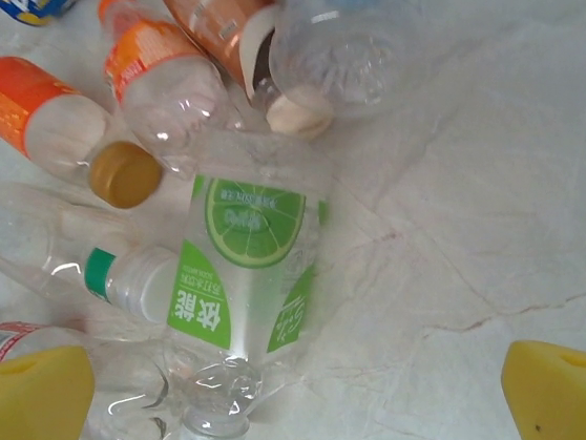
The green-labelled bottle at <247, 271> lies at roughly 6.9 in from the camera.
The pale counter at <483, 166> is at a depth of 7.3 in.
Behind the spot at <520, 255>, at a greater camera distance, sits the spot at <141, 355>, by 1.8 in.
